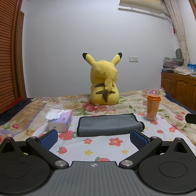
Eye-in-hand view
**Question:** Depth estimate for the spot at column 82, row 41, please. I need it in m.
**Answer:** Around 1.67 m.

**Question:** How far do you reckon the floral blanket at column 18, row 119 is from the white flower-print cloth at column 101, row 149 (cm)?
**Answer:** Close to 55 cm.

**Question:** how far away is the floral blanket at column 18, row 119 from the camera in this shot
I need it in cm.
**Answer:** About 56 cm from the camera.

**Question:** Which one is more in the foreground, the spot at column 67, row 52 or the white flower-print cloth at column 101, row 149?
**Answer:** The white flower-print cloth at column 101, row 149.

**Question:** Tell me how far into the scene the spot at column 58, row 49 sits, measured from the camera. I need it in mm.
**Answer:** The camera is 1665 mm from the spot at column 58, row 49.

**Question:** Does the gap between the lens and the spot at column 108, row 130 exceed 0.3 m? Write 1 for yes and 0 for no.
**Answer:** 1

